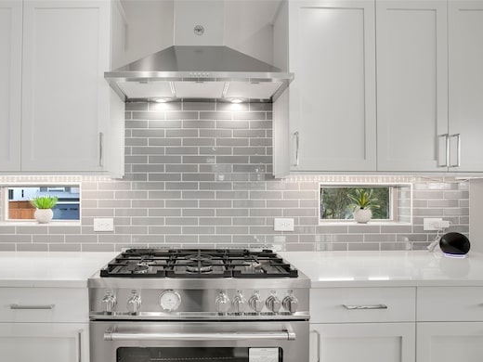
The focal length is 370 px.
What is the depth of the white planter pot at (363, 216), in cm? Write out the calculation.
Opposite edges: (353, 215), (372, 215)
True span ≈ 12.8 cm
Apparent span = 372 - 353 = 19 px
Distance from the camera = focal length · true span / apparent span = 370 · 12.8 / 19 = 249.3 cm
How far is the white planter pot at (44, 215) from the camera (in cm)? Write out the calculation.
Opposite edges: (34, 215), (53, 215)
True span ≈ 12.8 cm
Apparent span = 53 - 34 = 19 px
Distance from the camera = focal length · true span / apparent span = 370 · 12.8 / 19 = 249.3 cm
